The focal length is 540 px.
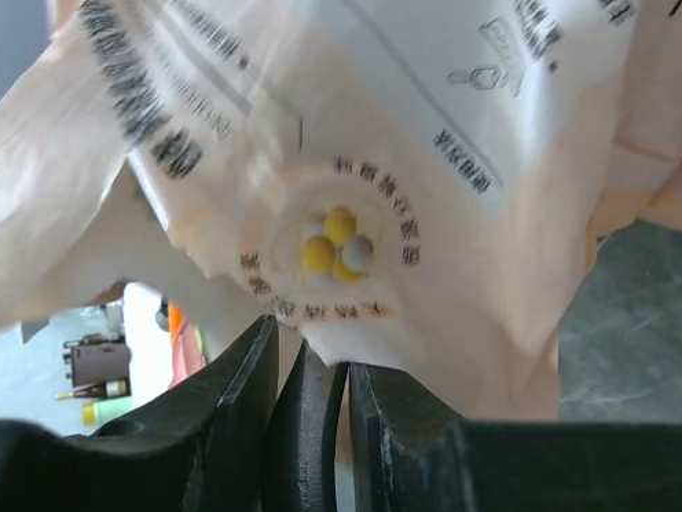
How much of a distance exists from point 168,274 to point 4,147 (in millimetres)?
59

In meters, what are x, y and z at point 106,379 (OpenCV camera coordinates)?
(-1.122, 0.589, 2.550)

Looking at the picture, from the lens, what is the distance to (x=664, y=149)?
138 millimetres

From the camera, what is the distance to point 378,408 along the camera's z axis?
85 millimetres

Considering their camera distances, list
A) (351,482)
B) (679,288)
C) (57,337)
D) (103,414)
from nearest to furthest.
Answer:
1. (351,482)
2. (679,288)
3. (103,414)
4. (57,337)

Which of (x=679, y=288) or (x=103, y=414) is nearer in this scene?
(x=679, y=288)

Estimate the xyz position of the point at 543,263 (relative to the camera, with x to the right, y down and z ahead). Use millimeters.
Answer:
(42, 2, 114)

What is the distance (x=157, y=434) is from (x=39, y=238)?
9.1 cm

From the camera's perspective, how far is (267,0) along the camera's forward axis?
0.130m

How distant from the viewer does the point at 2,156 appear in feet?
0.494

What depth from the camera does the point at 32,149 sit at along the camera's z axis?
14.7cm

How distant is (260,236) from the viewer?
0.382 ft

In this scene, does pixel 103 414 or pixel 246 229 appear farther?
pixel 103 414

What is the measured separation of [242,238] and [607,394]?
0.186 meters

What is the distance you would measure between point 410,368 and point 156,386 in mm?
2509

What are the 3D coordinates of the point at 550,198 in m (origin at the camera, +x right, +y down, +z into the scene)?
(0.043, -0.012, 0.112)

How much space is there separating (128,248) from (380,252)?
7.6 centimetres

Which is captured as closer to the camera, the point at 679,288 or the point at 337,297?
the point at 337,297

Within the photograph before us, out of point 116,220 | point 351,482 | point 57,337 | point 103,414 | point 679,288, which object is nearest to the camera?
point 351,482

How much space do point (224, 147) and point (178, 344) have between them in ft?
2.709

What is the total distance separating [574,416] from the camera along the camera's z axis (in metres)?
0.246

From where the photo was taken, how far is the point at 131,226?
149 mm

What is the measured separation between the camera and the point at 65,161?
0.461 feet
